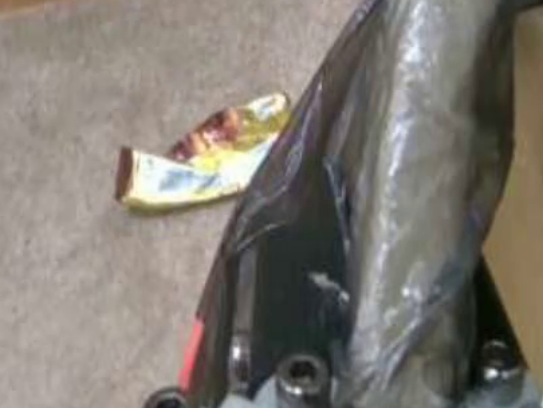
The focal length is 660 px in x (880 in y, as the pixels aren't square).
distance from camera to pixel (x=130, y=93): 29 inches
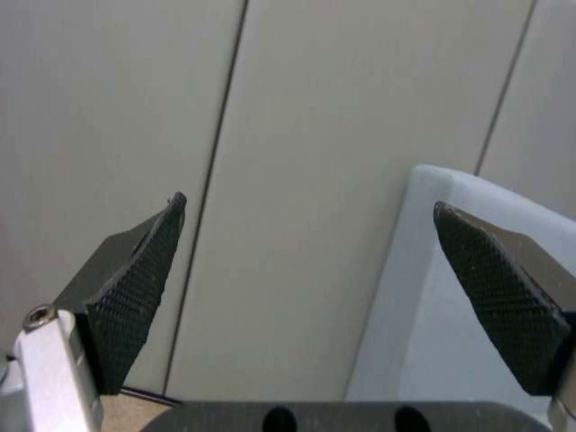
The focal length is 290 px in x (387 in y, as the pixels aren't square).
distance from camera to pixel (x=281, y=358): 26 inches
